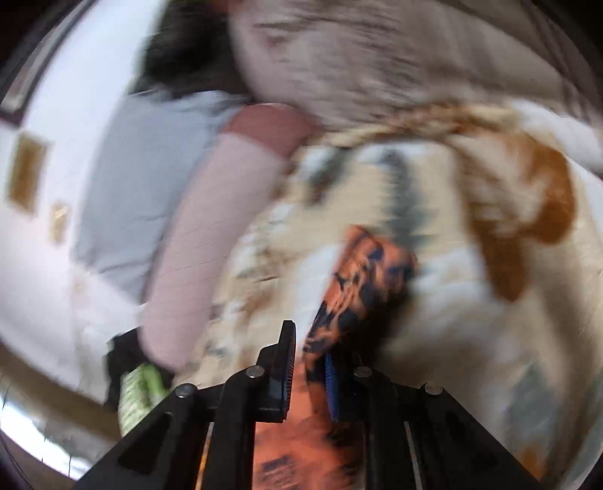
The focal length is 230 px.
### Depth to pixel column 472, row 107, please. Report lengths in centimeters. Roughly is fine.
It's about 11 cm away.

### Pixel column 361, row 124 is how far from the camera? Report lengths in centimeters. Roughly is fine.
Close to 25 cm.

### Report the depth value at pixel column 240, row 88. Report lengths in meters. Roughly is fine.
Estimated at 0.43 m.

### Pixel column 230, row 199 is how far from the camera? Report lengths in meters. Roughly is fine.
About 0.39 m from the camera.

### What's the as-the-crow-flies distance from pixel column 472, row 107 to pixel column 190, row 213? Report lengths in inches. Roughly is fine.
Around 19 in.

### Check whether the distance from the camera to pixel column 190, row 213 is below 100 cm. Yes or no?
Yes.

